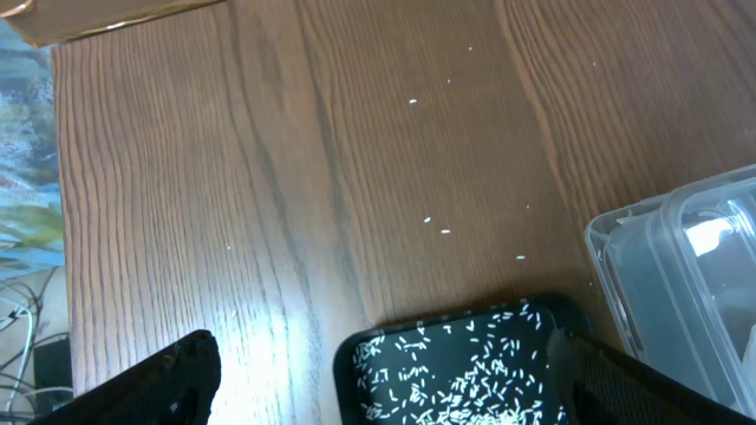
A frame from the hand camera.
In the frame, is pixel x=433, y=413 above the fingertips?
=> No.
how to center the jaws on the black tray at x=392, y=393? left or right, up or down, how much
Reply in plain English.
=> For the TCP to aim directly at the black tray, the required in-plane correction is 1.0 cm right and 19.3 cm down.
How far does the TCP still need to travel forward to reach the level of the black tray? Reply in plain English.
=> The along-axis distance from the fingertips to the black tray works out to 14.1 cm.
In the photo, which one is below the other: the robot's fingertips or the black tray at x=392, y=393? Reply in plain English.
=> The black tray at x=392, y=393 appears below the robot's fingertips in the photo.
